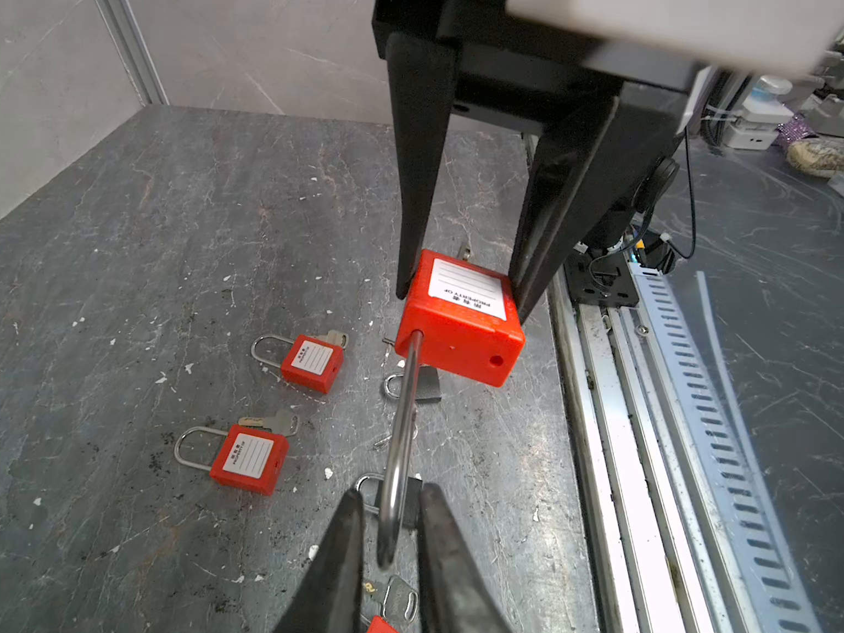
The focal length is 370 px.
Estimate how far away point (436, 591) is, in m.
0.06
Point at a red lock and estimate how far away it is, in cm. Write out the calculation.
Position in the image: (309, 367)
Edges: (288, 381), (303, 335)
Span in pixels = sqrt((303 - 288)^2 + (381 - 335)^2) = 48 px
Real span: about 4.2 cm
Depth = focal length * real span / span in pixels = 370 * 4.2 / 48 = 32.4 cm
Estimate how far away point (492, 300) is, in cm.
12.9
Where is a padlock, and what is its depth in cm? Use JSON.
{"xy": [247, 465], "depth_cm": 27.8}
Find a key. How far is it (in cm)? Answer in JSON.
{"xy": [284, 424], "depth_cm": 31.8}
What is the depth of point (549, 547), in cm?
26.5
